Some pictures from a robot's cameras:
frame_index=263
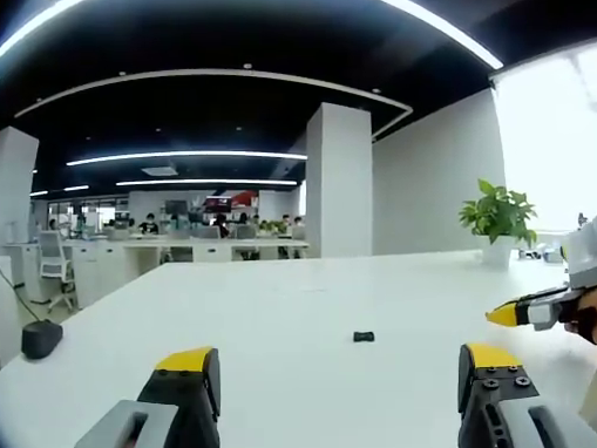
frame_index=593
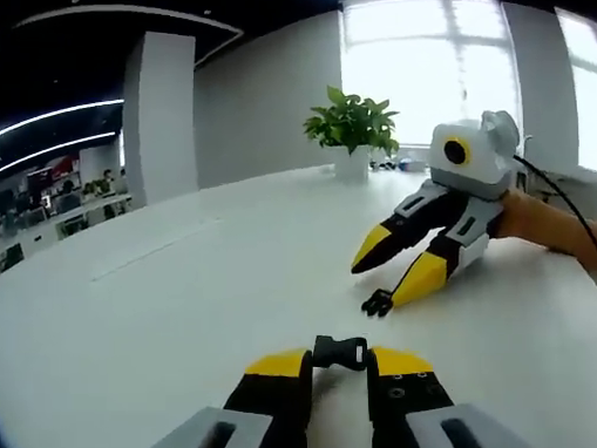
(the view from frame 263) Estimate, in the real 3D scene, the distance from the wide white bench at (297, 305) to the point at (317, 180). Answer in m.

Between the wide white bench at (297, 305) and the point at (317, 180), the distance is 3.22 meters.

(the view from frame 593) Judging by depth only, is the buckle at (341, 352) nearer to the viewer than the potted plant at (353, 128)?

yes

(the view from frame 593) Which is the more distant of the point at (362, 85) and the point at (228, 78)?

Between the point at (362, 85) and the point at (228, 78), the one lying at greater depth is the point at (228, 78).

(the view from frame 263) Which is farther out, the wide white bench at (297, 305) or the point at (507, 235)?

Of the wide white bench at (297, 305) and the point at (507, 235), the one with the larger depth is the point at (507, 235).

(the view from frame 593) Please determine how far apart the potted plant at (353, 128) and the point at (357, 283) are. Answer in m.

The potted plant at (353, 128) and the point at (357, 283) are 0.76 meters apart.

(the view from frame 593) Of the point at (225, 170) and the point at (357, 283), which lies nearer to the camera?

Weighing the point at (225, 170) against the point at (357, 283) for camera distance, the nearer is the point at (357, 283).

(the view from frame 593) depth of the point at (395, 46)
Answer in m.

The distance from the camera to the point at (395, 46) is 1.84 meters.

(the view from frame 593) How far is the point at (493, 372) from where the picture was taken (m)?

The estimated depth of the point at (493, 372) from the camera is 0.09 meters.

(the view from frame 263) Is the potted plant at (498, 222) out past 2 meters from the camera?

no

